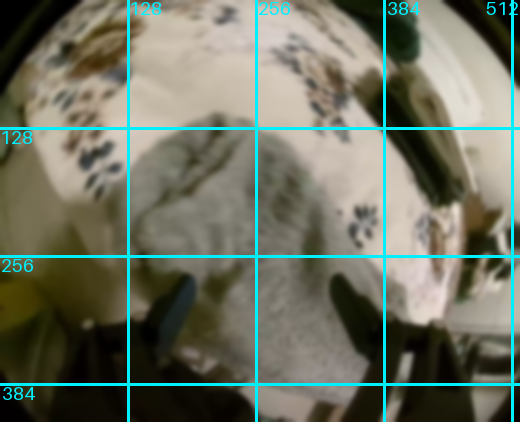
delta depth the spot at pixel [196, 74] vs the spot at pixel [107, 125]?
2.7 centimetres
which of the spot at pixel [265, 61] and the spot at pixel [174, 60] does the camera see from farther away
the spot at pixel [265, 61]
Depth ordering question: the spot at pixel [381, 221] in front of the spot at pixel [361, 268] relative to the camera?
no
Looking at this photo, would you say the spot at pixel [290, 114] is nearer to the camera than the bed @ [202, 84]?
no
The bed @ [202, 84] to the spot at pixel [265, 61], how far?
10.8 centimetres
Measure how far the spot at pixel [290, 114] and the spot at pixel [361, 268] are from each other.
20.7 centimetres
